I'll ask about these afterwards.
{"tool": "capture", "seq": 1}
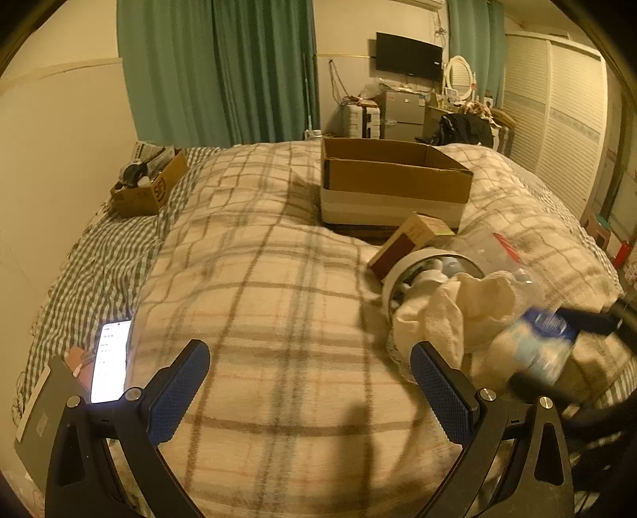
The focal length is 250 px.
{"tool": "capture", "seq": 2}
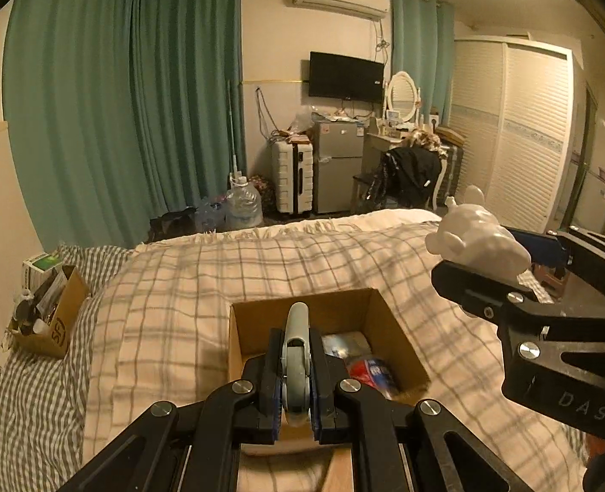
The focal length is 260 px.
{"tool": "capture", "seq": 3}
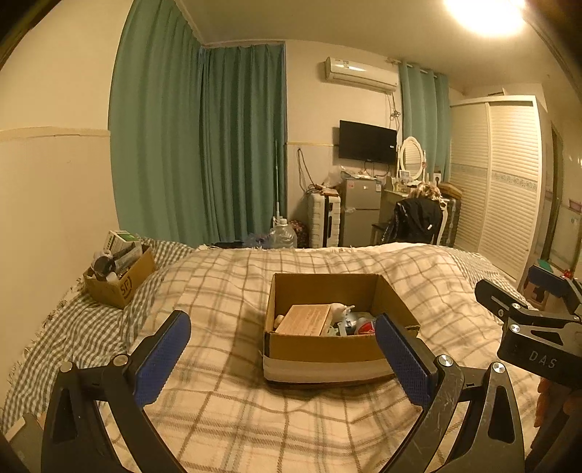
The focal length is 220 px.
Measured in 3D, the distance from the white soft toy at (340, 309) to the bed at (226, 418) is 28.2cm.
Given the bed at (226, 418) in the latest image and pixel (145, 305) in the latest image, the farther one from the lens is pixel (145, 305) in the latest image.
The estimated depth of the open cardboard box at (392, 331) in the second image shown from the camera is 33.2cm.
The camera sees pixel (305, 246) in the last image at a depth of 232.2cm.
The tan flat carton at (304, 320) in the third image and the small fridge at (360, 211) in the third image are 198.7cm apart.
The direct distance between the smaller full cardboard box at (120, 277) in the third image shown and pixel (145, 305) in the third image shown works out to 15.4cm.
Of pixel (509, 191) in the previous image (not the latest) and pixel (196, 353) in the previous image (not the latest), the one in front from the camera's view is pixel (196, 353) in the previous image (not the latest).
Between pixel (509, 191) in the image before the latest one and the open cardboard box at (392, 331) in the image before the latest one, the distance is 251.3cm.
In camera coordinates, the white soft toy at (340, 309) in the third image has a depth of 39.9cm.
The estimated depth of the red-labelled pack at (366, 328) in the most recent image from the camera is 34.0cm.
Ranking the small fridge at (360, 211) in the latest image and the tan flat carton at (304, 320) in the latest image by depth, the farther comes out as the small fridge.
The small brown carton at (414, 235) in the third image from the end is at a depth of 20.6cm.
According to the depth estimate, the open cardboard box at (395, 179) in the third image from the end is 28.0cm from the camera.
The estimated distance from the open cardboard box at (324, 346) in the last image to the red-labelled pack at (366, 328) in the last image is 12.5cm.
